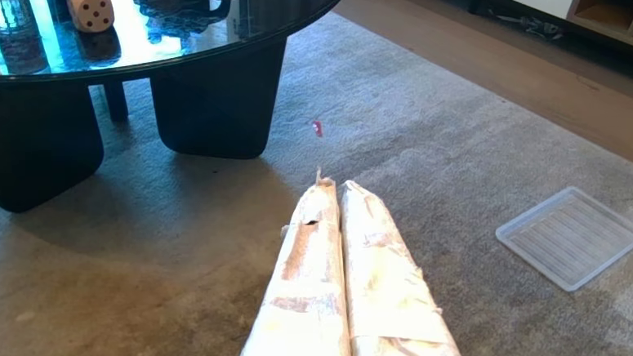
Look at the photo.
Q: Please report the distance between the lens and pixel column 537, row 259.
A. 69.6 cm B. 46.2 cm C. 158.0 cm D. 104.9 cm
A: D
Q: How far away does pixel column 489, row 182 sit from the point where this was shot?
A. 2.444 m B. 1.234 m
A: B
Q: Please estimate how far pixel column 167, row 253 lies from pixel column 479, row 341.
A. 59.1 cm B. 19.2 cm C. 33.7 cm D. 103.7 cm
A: A
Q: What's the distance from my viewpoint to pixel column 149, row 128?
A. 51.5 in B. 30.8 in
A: A
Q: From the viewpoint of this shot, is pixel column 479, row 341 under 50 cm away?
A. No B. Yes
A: A
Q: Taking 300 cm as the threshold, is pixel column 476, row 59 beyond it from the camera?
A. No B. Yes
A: A
